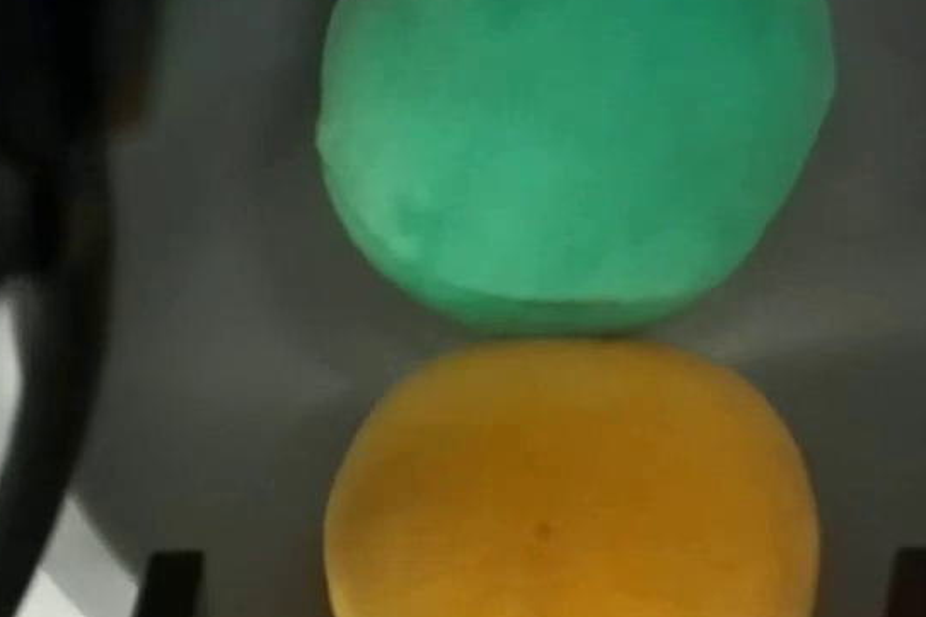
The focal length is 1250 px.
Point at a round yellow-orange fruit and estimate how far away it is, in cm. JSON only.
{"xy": [568, 527], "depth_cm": 14.8}
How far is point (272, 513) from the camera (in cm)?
17.9
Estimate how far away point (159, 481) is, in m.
0.176
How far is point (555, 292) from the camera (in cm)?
14.5
